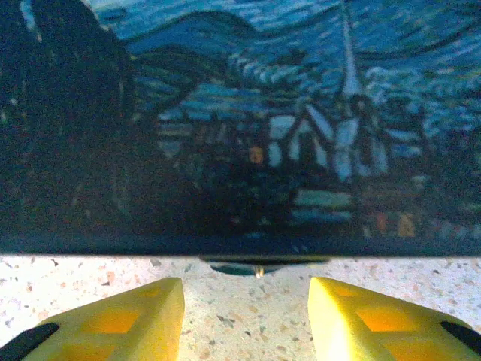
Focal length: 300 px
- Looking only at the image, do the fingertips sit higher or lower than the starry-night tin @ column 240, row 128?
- Lower.
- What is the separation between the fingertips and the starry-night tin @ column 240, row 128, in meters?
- Approximately 0.065 meters.
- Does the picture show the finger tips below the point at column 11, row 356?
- No.
